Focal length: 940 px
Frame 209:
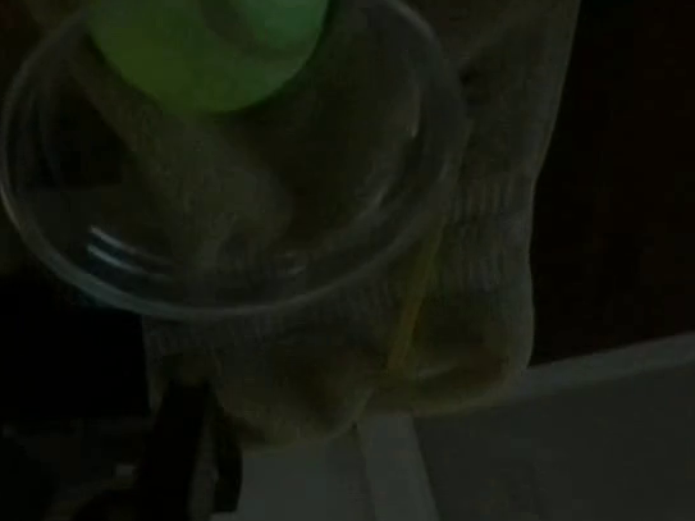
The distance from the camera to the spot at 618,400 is 1920 millimetres.
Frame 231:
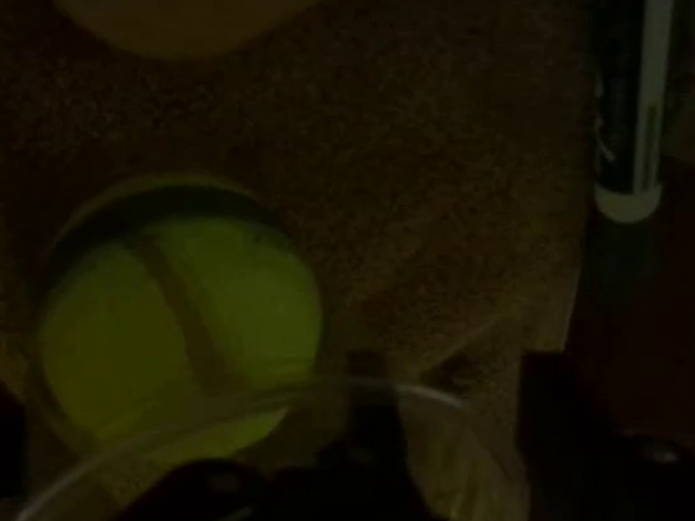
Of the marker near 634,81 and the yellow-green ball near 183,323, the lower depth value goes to the yellow-green ball.
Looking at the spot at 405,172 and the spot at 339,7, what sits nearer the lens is the spot at 339,7.
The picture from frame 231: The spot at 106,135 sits 211 millimetres from the camera.
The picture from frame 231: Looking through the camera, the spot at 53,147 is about 211 millimetres away.
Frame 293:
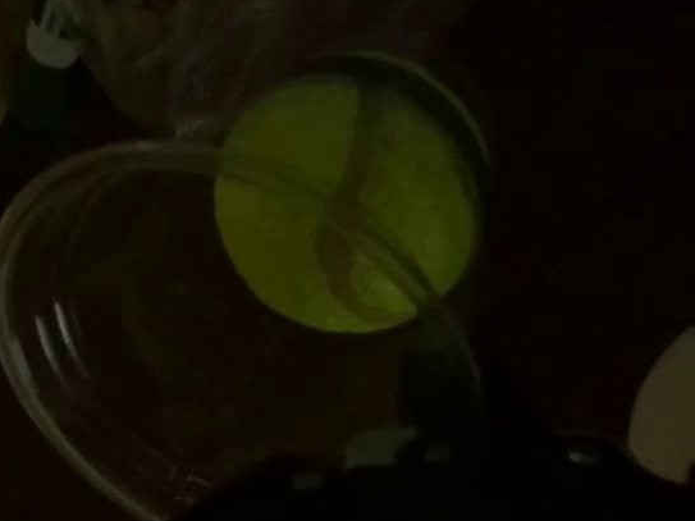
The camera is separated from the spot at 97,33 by 270 millimetres.
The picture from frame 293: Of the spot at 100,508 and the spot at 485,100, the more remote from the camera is the spot at 100,508.
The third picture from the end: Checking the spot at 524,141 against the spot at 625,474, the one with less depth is the spot at 524,141.
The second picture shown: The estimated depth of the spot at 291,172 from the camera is 229 millimetres.
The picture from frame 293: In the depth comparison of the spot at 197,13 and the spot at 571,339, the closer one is the spot at 197,13.
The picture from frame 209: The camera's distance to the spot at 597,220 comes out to 414 millimetres.
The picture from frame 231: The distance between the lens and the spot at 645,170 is 241 millimetres.
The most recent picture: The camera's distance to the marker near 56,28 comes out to 283 millimetres.
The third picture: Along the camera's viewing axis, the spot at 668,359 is 313 millimetres out.
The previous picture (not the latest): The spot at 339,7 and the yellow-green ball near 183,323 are 74 millimetres apart.
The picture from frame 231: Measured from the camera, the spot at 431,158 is 234 millimetres away.
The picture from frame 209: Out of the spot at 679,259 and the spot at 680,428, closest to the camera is the spot at 679,259.
